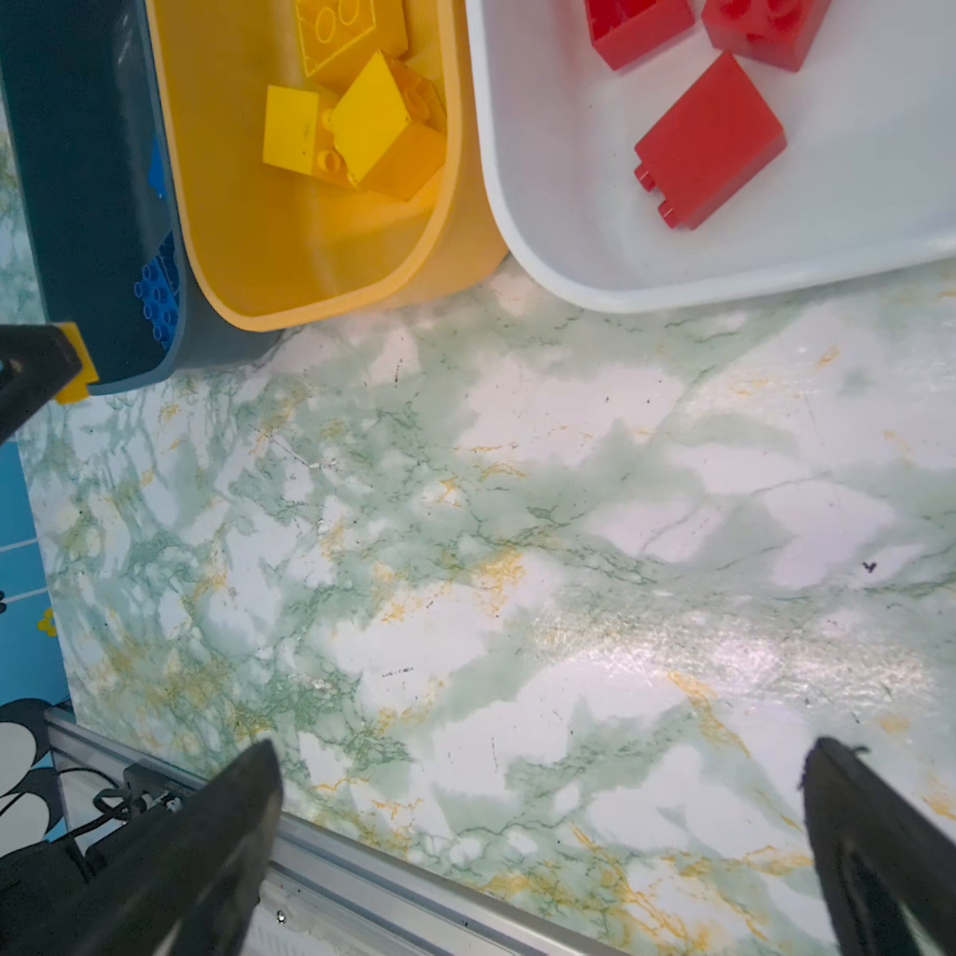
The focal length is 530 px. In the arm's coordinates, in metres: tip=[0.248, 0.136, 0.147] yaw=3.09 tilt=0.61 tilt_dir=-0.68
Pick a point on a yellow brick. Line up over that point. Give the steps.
Yellow brick: at (388, 117)
Going straight down, the gripper lands at: (701, 560)
Gap right in the picture ~ -0.123 m
Gap up in the picture ~ 0.167 m
Picture right, in the arm's axes = (cos(yaw), sin(yaw)) = (cos(3.09), sin(3.09)) = (-0.999, 0.052)
Picture up, in the arm's axes = (-sin(yaw), cos(yaw)) = (-0.052, -0.999)
Move = gap right * picture right + gap up * picture up = -0.123 * (-0.999, 0.052) + 0.167 * (-0.052, -0.999) = (0.114, -0.173) m
New position = tip + move = (0.248, 0.136) + (0.114, -0.173) = (0.362, -0.037) m
Length of the move = sqrt(0.114**2 + (-0.173)**2) = 0.207 m
Lined up before moving (within 0.02 m)? 0.207 >= 0.02, so no
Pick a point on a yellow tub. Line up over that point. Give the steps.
Yellow tub: at (303, 250)
Going straight down, the gripper lands at: (701, 560)
Gap right in the picture ~ -0.213 m
Gap up in the picture ~ 0.135 m
Picture right, in the arm's axes = (cos(yaw), sin(yaw)) = (cos(3.09), sin(3.09)) = (-0.999, 0.052)
Picture up, in the arm's axes = (-sin(yaw), cos(yaw)) = (-0.052, -0.999)
Move = gap right * picture right + gap up * picture up = -0.213 * (-0.999, 0.052) + 0.135 * (-0.052, -0.999) = (0.206, -0.146) m
New position = tip + move = (0.248, 0.136) + (0.206, -0.146) = (0.454, -0.010) m
Length of the move = sqrt(0.206**2 + (-0.146)**2) = 0.252 m
Lined up before moving (within 0.02 m)? 0.252 >= 0.02, so no
